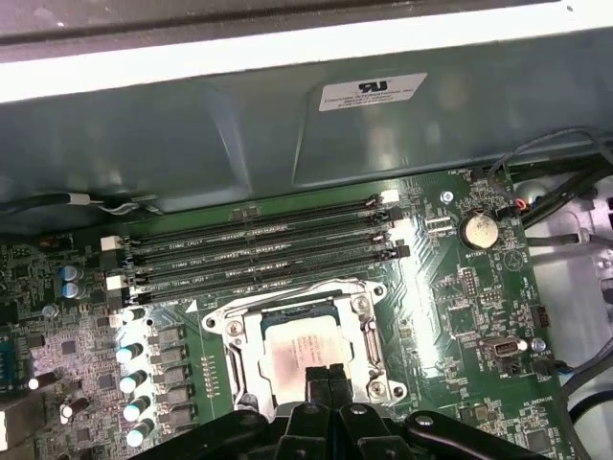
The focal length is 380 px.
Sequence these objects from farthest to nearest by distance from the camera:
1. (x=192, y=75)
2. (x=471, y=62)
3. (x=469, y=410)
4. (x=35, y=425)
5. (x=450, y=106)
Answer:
1. (x=469, y=410)
2. (x=35, y=425)
3. (x=450, y=106)
4. (x=471, y=62)
5. (x=192, y=75)

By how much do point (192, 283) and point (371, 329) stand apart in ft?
0.329

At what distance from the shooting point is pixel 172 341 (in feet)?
0.647

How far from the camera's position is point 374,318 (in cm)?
20.8

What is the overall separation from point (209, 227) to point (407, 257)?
0.371 ft

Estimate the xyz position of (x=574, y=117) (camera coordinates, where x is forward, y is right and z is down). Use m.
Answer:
(0.175, 0.126, -0.054)

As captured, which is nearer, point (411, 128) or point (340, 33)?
point (340, 33)

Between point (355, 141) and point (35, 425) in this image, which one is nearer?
point (355, 141)

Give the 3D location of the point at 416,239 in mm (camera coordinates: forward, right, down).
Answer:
(221, 65, 3)

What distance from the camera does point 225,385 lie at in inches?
7.96

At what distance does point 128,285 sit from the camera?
19.1cm

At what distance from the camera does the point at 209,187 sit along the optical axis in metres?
0.190

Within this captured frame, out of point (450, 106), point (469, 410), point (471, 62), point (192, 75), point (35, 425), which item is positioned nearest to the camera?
point (192, 75)

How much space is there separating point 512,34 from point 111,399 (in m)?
0.226

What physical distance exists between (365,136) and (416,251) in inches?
3.71

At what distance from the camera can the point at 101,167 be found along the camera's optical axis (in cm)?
13.6

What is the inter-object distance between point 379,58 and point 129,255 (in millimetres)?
168

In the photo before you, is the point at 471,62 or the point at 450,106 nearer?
the point at 471,62

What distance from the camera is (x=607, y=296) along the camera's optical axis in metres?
0.241

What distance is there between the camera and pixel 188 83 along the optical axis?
0.228ft

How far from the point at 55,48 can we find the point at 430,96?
101 millimetres

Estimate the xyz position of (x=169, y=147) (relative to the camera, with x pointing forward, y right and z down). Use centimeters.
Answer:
(12.7, -4.5, -2.9)

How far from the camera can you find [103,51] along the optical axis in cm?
6.6
